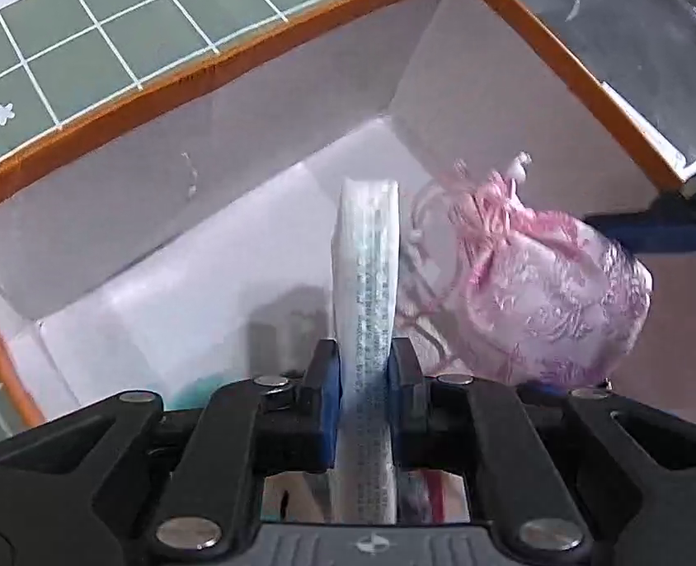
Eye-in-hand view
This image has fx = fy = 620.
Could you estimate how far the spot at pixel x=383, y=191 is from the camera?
13.3 centimeters

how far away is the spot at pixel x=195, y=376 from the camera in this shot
24.6 centimeters

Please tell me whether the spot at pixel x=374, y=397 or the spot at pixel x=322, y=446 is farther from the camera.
the spot at pixel x=374, y=397

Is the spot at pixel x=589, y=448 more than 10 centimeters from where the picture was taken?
no

